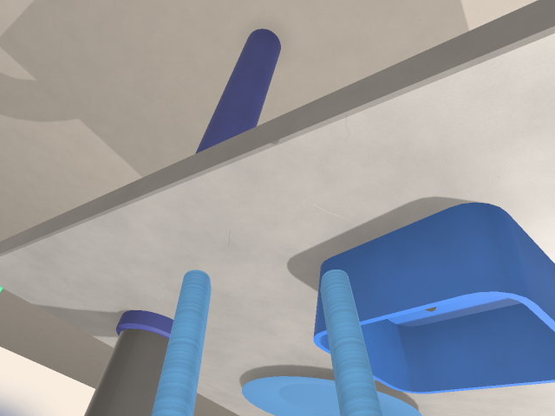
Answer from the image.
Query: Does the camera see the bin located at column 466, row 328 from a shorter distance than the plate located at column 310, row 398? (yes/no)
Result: Yes
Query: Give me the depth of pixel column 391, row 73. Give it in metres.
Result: 0.203 metres
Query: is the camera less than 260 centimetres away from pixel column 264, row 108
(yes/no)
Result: Yes
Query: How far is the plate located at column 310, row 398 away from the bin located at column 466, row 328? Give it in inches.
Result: 13.4 inches
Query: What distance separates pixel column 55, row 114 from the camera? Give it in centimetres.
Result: 126.2 centimetres
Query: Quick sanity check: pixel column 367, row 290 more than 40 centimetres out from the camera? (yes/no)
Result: No
